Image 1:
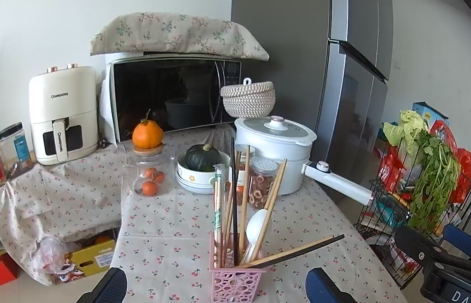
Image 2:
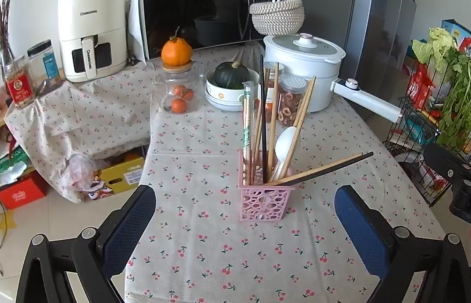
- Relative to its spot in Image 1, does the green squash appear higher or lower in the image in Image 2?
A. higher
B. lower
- A. higher
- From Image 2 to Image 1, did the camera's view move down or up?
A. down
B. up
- B. up
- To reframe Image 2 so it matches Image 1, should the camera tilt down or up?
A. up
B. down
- A. up
